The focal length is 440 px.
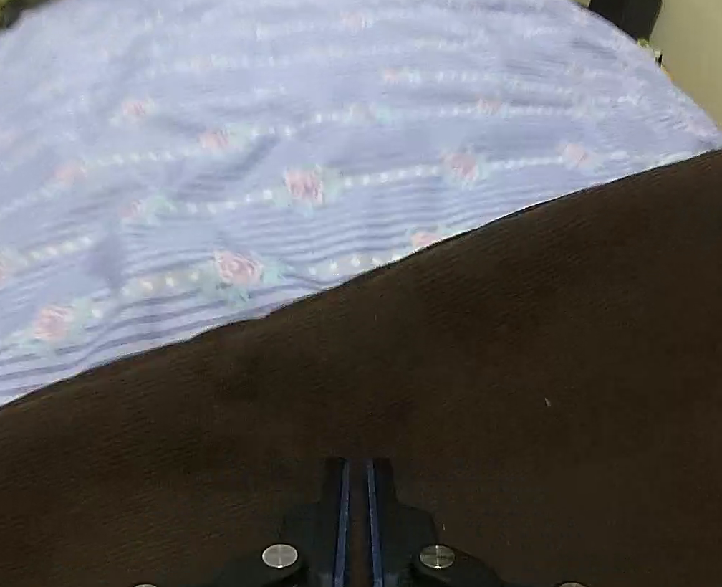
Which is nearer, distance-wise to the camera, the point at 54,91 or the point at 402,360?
the point at 402,360

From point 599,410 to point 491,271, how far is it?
0.204ft

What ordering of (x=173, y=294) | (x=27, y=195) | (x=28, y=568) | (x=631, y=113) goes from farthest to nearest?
1. (x=631, y=113)
2. (x=27, y=195)
3. (x=173, y=294)
4. (x=28, y=568)

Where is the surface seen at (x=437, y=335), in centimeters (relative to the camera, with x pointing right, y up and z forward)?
(2.5, -1.3, 14.1)

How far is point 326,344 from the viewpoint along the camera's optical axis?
136 mm

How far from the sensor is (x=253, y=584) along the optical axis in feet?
0.199

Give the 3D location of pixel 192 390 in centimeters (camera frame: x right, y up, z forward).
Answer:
(-5.1, -2.8, 12.5)

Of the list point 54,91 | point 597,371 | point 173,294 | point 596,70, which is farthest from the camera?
point 596,70

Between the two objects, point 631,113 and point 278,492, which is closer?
point 278,492

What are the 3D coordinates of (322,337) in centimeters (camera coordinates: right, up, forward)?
(-1.2, -1.4, 13.6)

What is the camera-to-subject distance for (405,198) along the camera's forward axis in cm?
21.1

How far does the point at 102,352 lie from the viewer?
14.9 centimetres

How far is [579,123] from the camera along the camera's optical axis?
0.278m

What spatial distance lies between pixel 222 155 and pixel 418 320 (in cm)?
14.6

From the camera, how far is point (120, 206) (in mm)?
195

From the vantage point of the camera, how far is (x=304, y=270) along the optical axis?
0.180 metres

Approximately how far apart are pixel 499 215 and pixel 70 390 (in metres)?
0.199

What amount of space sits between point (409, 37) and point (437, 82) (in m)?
0.085

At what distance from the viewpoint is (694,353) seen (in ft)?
0.482

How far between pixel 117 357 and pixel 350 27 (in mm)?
324

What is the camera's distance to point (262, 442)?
0.399 feet

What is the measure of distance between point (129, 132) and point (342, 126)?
0.129m

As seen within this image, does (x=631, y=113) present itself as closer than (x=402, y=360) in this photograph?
No
